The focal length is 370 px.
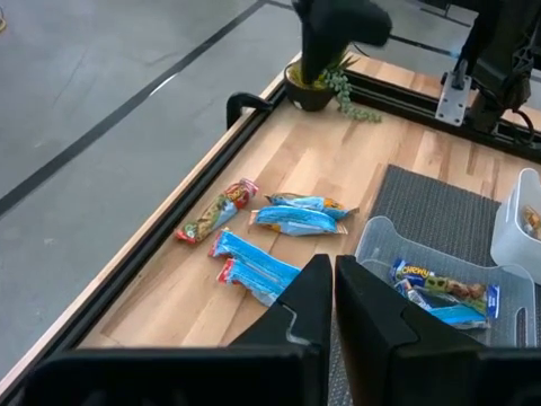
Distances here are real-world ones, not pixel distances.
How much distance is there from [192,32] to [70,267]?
183.7cm

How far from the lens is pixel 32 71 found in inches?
86.75

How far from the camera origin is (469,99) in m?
0.69

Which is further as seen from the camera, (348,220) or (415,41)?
(415,41)

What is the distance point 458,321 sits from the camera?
0.39 m

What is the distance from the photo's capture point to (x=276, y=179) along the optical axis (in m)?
0.57

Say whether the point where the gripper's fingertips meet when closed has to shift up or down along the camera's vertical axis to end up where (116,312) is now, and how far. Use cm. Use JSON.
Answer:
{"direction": "down", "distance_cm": 10.6}

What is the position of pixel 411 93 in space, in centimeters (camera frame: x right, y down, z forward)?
(28.4, -22.0, 71.2)

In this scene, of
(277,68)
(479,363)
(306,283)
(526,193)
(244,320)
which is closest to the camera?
(479,363)

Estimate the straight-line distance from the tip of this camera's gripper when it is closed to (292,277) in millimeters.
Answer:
346

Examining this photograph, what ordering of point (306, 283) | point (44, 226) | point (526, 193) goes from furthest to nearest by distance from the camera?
point (44, 226) > point (526, 193) > point (306, 283)

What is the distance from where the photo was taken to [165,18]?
2.66 meters

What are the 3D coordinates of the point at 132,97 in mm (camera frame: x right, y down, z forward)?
(-753, -579, 2071)

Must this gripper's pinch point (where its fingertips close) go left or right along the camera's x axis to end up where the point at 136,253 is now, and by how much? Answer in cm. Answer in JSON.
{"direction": "left", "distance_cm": 18.5}

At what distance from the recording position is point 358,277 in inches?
3.39

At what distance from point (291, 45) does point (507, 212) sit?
230.5cm

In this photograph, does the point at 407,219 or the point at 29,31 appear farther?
the point at 29,31

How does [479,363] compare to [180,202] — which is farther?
[180,202]

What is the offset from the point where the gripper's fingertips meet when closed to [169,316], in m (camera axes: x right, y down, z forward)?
(-0.134, 0.111, 0.322)

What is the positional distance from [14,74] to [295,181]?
2.29 metres

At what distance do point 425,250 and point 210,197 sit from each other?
30.6cm

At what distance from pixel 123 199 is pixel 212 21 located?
1.67 m

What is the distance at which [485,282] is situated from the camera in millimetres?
424

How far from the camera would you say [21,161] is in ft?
5.72

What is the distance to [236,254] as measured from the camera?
1.506 feet

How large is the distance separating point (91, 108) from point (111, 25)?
3.018 ft

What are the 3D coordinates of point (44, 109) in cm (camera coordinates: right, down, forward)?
(-116.9, -48.3, 198.5)
